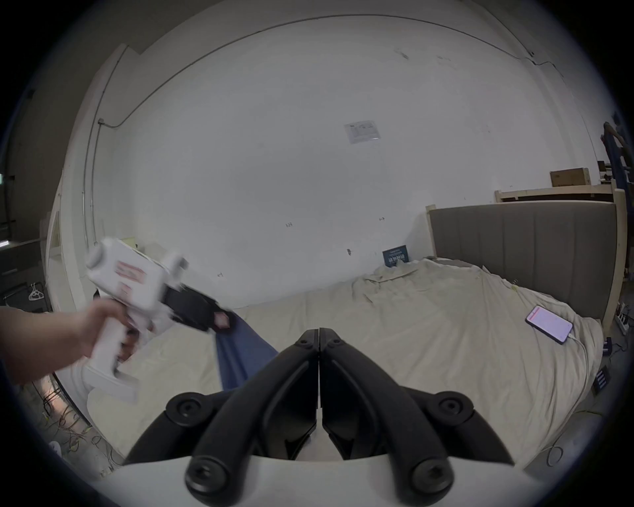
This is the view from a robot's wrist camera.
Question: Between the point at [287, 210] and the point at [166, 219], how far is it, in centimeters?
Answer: 113.5 cm

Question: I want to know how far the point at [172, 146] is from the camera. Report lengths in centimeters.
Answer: 118.7 cm

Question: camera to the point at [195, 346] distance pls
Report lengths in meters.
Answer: 0.737 m

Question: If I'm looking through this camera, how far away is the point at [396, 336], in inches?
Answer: 19.9 in

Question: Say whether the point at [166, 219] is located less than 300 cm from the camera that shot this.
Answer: yes

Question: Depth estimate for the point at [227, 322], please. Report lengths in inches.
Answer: 10.0 in

